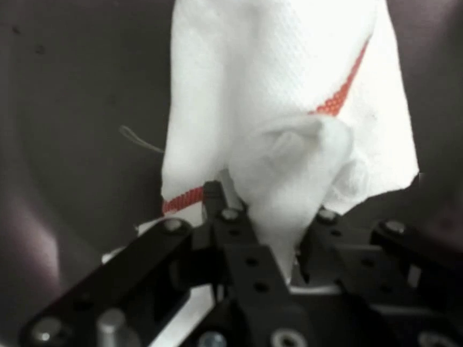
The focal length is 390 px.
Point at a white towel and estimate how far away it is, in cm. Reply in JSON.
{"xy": [291, 114], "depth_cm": 13.7}
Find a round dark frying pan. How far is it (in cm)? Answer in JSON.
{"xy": [1, 62], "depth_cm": 17.7}
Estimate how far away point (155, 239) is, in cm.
11.5
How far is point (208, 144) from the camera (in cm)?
16.1
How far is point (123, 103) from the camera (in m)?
0.184
